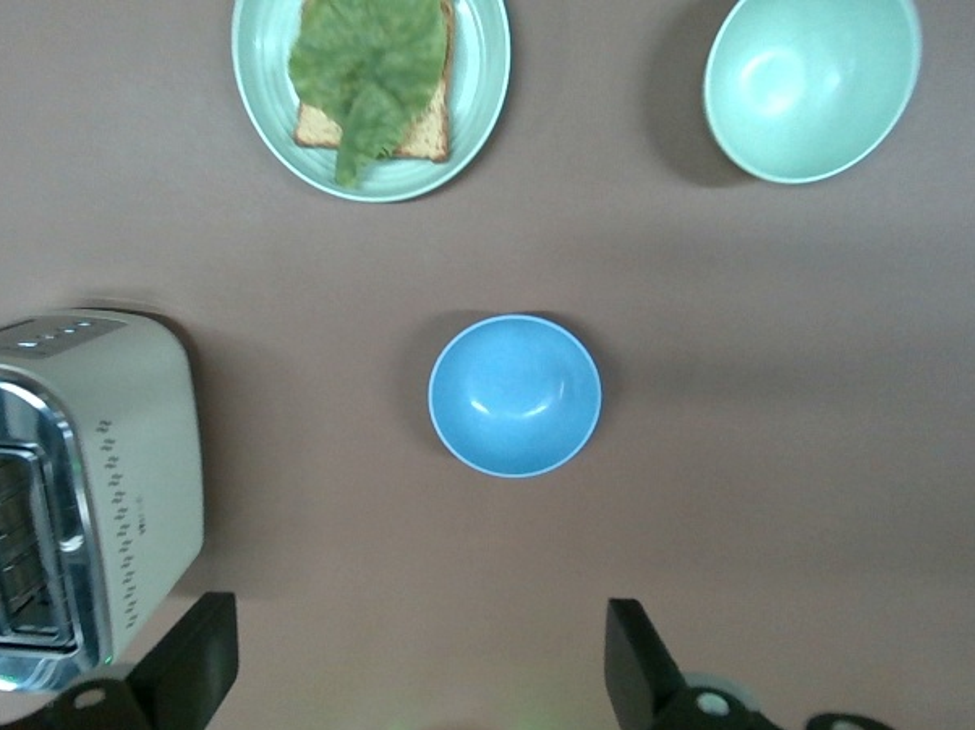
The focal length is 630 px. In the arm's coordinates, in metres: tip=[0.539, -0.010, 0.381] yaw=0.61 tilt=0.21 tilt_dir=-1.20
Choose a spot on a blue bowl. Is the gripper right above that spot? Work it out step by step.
Blue bowl: at (515, 395)
Where the gripper would land: (470, 342)
Gap right in the image: about 0.037 m
Gap up in the image: about -0.050 m
Image right, in the arm's axes = (cos(yaw), sin(yaw)) = (cos(0.61), sin(0.61)) = (0.820, 0.573)
Image up, in the arm's axes = (-sin(yaw), cos(yaw)) = (-0.573, 0.820)
Move = gap right * image right + gap up * image up = 0.037 * (0.820, 0.573) + (-0.050) * (-0.573, 0.820) = (0.059, -0.020) m
Goal = tip + move = (0.539, -0.010) + (0.059, -0.020) = (0.598, -0.030) m
Length of the move = sqrt(0.059^2 + (-0.020)^2) = 0.062 m
Lined up (within 0.02 m)? 0.062 >= 0.02, so no
